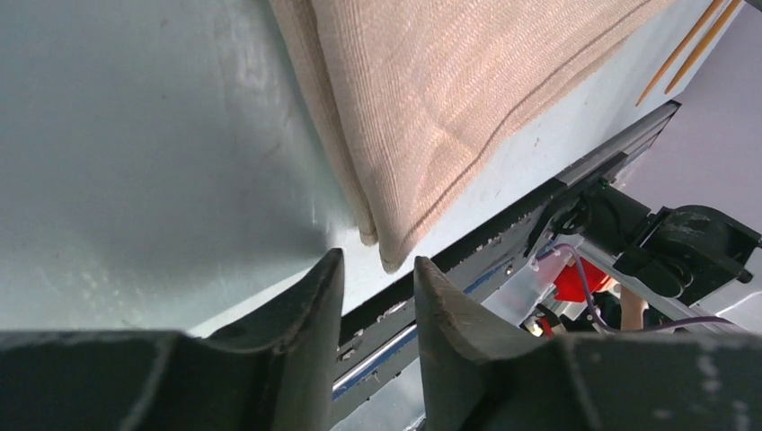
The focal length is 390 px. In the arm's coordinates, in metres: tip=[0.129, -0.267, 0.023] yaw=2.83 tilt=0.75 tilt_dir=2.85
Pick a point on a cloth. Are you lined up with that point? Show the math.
Cloth: at (429, 75)
Where the gripper would land if lowered vertically: (375, 259)
Gap right in the image ≈ 0.026 m
Gap up in the image ≈ 0.066 m
Image right, in the arm's axes = (cos(yaw), sin(yaw)) = (cos(2.83), sin(2.83)) = (-0.952, 0.307)
Image up, in the arm's axes = (-sin(yaw), cos(yaw)) = (-0.307, -0.952)
Move = gap right * image right + gap up * image up = 0.026 * (-0.952, 0.307) + 0.066 * (-0.307, -0.952) = (-0.045, -0.055) m
Goal = tip + move = (0.129, -0.267) + (-0.045, -0.055) = (0.084, -0.322) m
Distance to move = sqrt((-0.045)^2 + (-0.055)^2) = 0.071 m
Lined up (within 0.02 m)? 0.071 >= 0.02, so no
